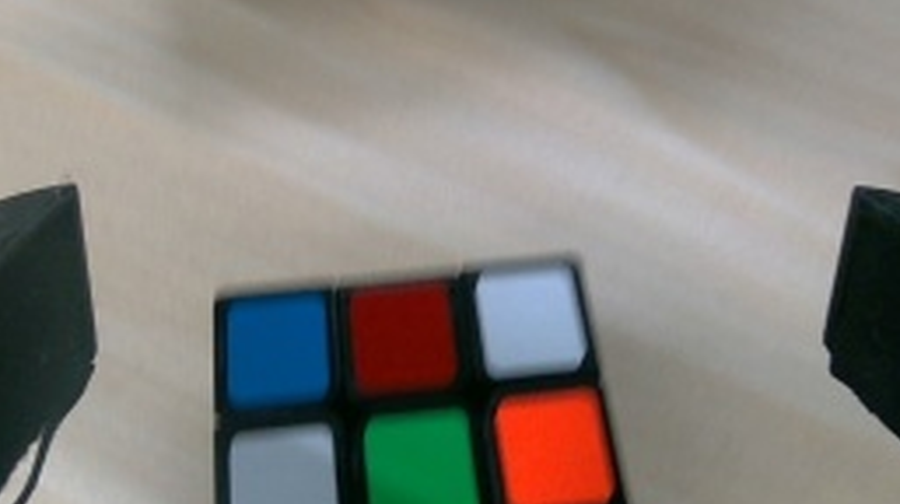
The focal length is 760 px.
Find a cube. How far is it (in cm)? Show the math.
Position in the image: (421, 456)
Endpoints: (220, 423), (608, 417)
Apparent size = sqrt((608 - 220)^2 + (423 - 417)^2) = 388 px
Physical size: about 5.5 cm
Depth = focal length * physical size / apparent size = 760 * 5.5 / 388 = 10.8 cm
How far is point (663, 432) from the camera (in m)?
0.161
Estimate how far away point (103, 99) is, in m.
0.190
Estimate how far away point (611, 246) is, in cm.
17.7
